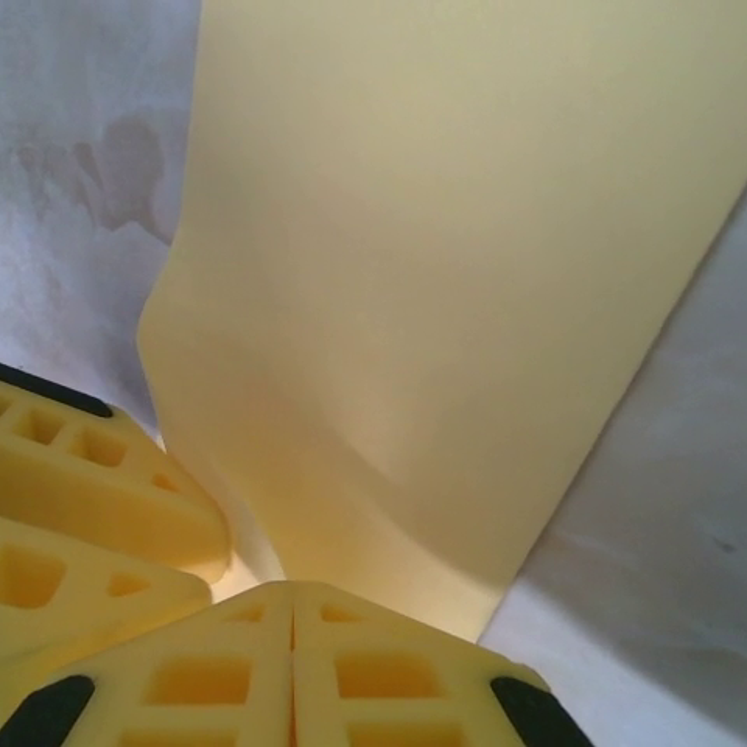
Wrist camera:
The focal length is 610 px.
The yellow paper sheet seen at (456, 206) — depth? I need it in mm.
Answer: 85mm
In the gripper's camera frame: up or down to point at the yellow paper sheet?
Answer: up
State whether the yellow paper sheet appears left or right of the gripper.
Answer: right
